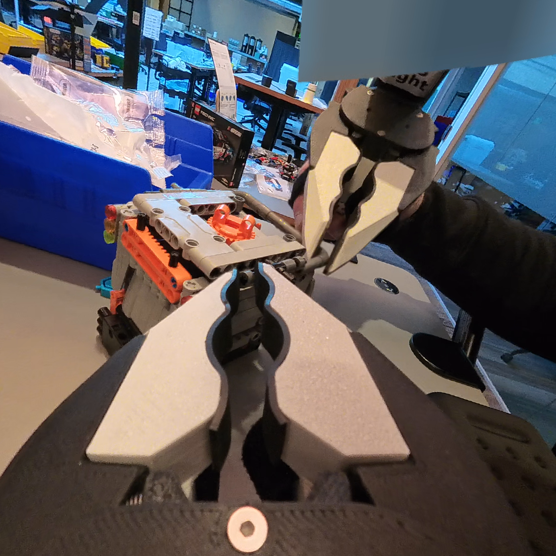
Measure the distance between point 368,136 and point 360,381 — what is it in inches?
8.44

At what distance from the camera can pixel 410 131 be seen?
0.831ft

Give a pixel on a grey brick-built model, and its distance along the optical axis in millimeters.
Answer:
(198, 237), 159 millimeters

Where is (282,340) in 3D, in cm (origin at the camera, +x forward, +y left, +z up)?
(9.4, -0.1, -1.9)

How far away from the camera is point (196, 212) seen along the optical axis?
0.614 feet

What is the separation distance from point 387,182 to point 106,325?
206 mm

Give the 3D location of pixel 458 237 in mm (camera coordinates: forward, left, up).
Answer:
(330, -169, 35)

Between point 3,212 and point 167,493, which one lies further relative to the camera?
point 3,212

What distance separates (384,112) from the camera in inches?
10.15

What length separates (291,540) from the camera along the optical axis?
45mm

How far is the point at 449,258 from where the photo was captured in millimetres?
336

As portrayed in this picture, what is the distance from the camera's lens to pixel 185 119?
0.398 m

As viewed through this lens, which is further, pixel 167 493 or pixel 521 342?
pixel 521 342

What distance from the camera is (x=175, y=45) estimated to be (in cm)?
512.2

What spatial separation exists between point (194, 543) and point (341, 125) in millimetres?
259

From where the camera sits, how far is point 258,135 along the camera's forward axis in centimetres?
477.9

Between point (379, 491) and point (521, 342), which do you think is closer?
point (379, 491)

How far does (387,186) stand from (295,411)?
0.643 ft
